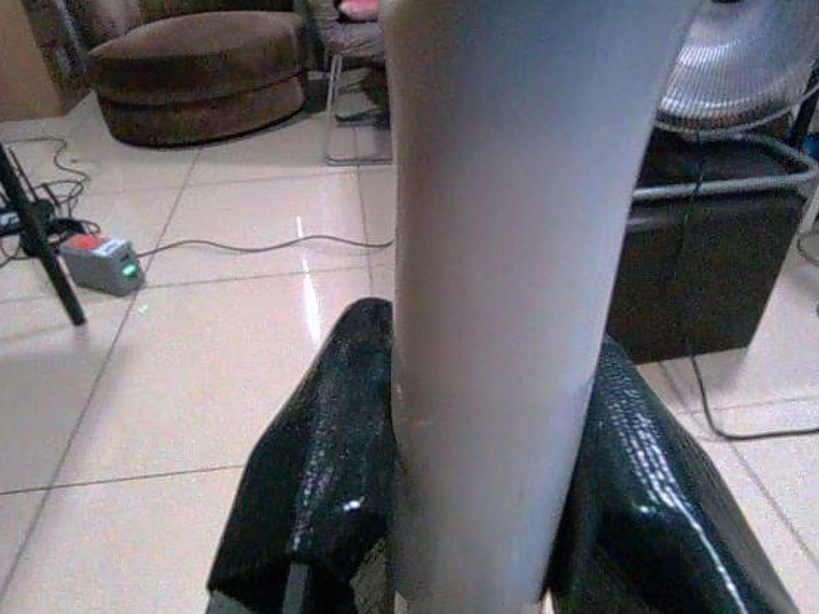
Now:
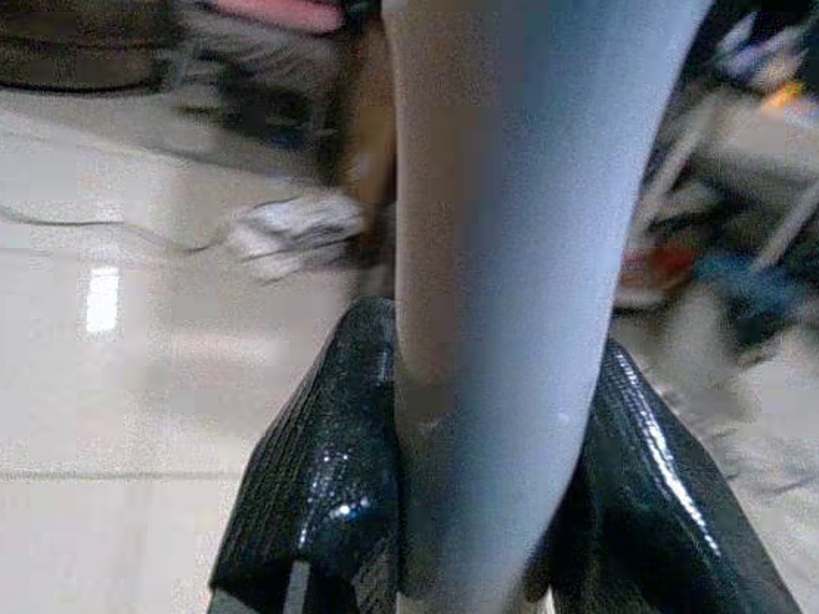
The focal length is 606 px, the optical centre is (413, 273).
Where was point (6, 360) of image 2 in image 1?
[255, 370]
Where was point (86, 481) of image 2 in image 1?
hidden
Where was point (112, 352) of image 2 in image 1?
hidden
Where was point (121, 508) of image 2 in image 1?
hidden
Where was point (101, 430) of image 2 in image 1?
hidden
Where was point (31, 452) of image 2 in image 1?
hidden
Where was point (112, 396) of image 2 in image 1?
hidden
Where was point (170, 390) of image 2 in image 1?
hidden
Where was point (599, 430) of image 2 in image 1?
on the gripper
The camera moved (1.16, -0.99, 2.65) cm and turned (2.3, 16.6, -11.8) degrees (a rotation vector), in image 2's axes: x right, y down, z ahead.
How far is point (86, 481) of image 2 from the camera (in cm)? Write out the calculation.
Same point in image 1: hidden, so can't triangulate
Depth ≈ 78.4 cm
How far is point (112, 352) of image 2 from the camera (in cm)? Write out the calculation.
Same point in image 1: hidden, so can't triangulate
Depth ≈ 94.5 cm
